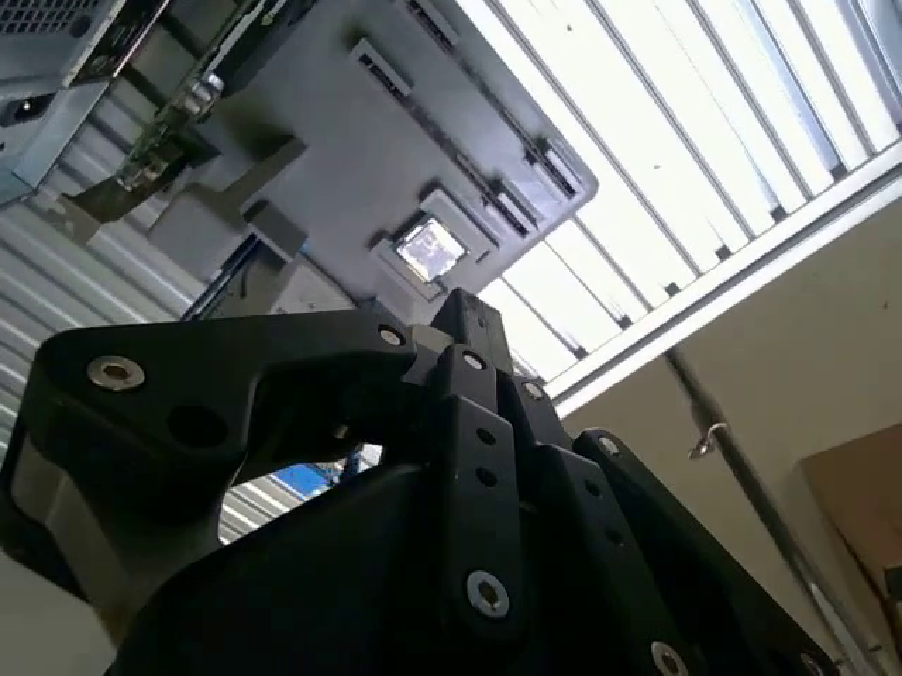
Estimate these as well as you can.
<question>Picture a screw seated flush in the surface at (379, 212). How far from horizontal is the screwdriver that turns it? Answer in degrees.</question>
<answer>89°</answer>
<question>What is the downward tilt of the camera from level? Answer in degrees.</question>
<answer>59°</answer>
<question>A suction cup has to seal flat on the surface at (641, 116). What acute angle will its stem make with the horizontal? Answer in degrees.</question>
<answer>90°</answer>
